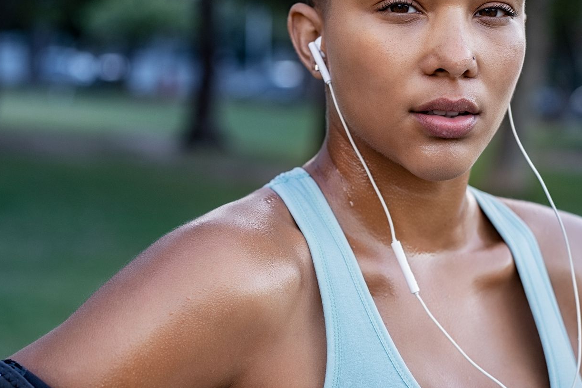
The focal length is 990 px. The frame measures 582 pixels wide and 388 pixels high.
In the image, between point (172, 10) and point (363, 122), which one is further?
point (172, 10)

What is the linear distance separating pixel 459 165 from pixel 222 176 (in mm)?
15957

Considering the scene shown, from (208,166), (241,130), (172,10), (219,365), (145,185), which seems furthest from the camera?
(172,10)

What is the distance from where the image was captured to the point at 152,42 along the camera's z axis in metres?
64.0

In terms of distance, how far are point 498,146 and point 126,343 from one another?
1505 centimetres

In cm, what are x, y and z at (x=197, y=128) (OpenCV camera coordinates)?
(-215, -150, 2275)

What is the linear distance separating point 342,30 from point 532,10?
1386cm

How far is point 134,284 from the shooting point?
1.44 metres

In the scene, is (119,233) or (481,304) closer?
(481,304)

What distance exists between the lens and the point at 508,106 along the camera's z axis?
5.89ft

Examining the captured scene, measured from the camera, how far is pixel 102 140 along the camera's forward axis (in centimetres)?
2430

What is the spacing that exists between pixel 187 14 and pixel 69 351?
199 ft

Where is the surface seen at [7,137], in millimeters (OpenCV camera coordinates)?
(-6868, -1374, 23919)

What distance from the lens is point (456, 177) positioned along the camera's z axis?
178cm

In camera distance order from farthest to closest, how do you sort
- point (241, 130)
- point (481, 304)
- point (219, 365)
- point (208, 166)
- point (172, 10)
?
point (172, 10)
point (241, 130)
point (208, 166)
point (481, 304)
point (219, 365)

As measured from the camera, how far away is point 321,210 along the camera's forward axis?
1.71 meters

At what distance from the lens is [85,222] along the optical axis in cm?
1231

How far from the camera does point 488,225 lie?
203cm

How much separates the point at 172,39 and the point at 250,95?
1555 cm

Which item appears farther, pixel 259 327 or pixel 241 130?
pixel 241 130

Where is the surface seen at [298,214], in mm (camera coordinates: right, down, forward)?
(12, 34, 1675)

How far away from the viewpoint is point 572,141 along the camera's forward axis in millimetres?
29367

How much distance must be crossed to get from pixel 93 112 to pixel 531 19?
2414cm
